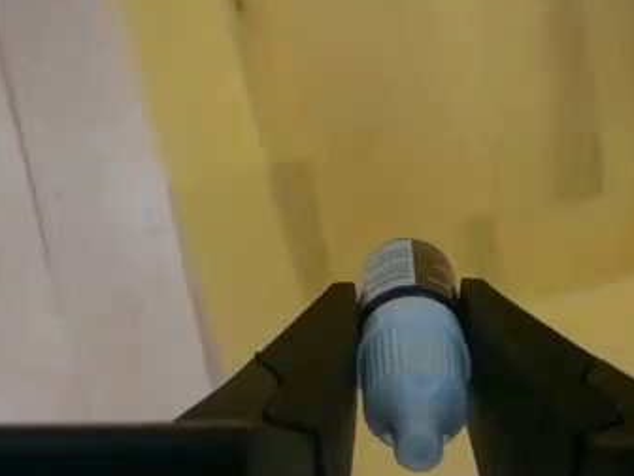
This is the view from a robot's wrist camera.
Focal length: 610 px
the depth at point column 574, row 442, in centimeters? 6.1 centimeters
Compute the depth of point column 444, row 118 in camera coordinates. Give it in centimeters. 18.1 centimeters
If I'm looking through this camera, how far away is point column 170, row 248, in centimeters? 19.8 centimeters
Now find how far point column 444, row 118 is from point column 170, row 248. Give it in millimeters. 95 millimeters
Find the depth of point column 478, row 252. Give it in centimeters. 18.9 centimeters
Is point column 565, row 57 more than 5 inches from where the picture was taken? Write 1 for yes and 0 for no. 1
